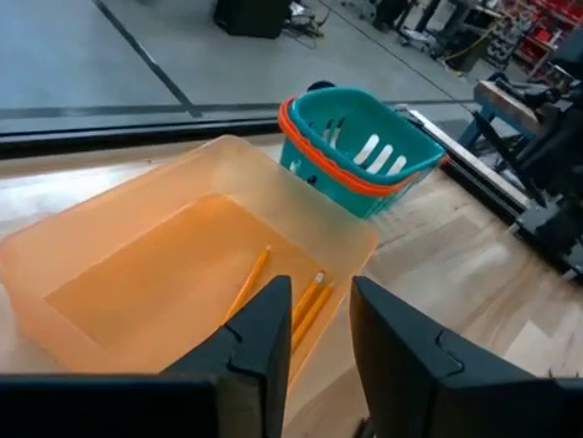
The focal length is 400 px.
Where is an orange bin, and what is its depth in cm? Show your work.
Pixel: (123, 272)
Edges: (51, 353), (351, 215)
Size in the image = sqrt((351 - 51)**2 + (353 - 215)**2) = 330 px
Actual size ~ 26.9 cm
Distance = focal length * actual size / size in the image = 400 * 26.9 / 330 = 32.6 cm
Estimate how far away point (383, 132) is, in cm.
60.2
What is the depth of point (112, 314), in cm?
29.6
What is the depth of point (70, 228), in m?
0.275
